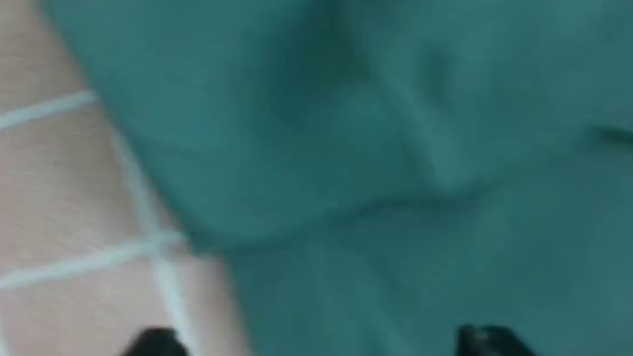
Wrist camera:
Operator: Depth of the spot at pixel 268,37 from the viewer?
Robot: Looks like 9.5 inches.
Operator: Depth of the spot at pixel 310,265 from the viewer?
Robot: Looks like 10.1 inches.
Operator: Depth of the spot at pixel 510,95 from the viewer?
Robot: Looks like 9.5 inches.
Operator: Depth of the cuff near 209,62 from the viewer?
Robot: Looks like 9.6 inches.
